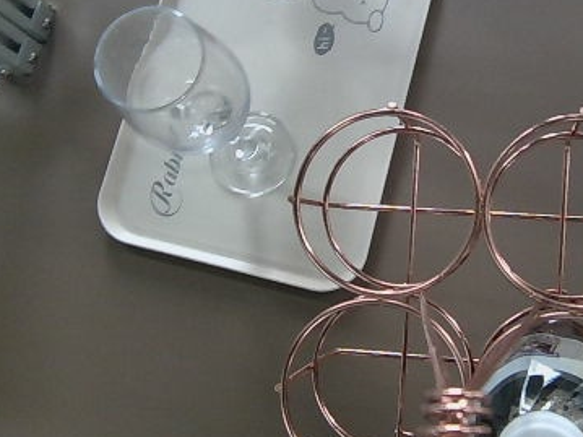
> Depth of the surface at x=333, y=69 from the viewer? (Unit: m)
Approximately 0.594 m.
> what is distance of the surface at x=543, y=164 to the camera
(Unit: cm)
The depth is 54.4 cm.
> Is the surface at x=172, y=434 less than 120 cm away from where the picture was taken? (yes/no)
yes
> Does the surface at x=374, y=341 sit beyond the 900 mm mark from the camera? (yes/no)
no
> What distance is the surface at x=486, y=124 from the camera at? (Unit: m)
0.560 m or so.
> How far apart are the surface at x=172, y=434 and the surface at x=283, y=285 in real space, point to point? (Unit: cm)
roughly 13.3 cm
